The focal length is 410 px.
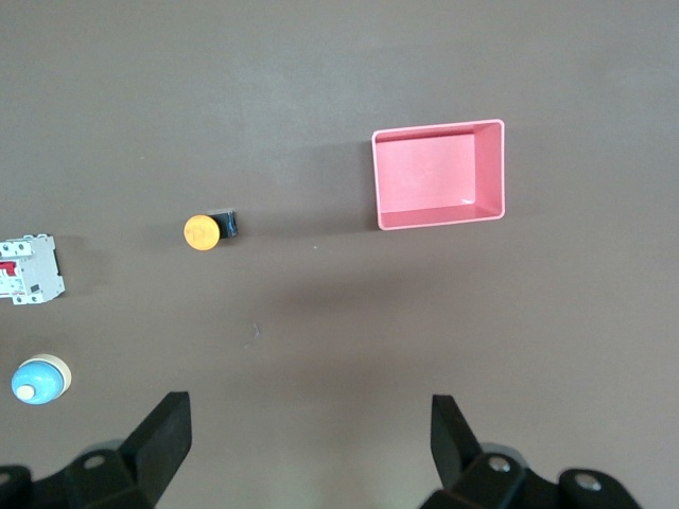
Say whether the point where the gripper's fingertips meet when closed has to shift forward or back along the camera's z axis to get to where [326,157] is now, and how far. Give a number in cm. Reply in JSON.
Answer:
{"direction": "forward", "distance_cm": 34.4}

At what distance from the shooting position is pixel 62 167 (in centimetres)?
49.6

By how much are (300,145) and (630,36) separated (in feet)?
1.38

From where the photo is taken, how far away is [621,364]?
59.6 cm

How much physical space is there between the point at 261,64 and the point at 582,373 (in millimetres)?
611

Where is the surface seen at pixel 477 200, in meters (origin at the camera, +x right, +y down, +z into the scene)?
(0.172, -0.070, 0.519)

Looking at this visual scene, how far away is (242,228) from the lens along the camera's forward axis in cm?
52.4

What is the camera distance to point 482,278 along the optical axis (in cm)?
55.5

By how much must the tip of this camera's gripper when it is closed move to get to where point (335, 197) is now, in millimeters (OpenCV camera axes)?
(3, -134, 356)

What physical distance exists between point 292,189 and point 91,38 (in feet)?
0.93

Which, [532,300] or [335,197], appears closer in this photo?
[335,197]

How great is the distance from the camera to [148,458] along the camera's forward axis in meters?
0.12

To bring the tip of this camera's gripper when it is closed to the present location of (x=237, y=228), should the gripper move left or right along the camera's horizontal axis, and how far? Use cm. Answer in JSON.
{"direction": "left", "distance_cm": 12.2}

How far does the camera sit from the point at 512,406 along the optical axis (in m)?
0.60

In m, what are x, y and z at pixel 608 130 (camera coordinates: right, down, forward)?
(0.338, -0.159, 0.516)

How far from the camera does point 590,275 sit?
0.56m

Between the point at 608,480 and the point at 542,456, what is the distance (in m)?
0.64

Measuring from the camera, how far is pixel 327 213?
0.52m

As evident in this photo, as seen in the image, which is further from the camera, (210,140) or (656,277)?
(656,277)

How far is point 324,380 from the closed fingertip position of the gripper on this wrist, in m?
0.43

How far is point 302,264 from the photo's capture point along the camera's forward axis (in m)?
0.54

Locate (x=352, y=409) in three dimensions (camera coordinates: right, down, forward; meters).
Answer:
(0.015, 0.223, 0.594)

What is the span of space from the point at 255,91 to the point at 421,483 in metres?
0.61

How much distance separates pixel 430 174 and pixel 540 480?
0.45 metres

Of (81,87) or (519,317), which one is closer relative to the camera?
(81,87)

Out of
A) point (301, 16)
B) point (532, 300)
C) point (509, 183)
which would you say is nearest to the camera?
point (301, 16)

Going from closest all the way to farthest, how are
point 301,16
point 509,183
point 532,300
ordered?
1. point 301,16
2. point 509,183
3. point 532,300
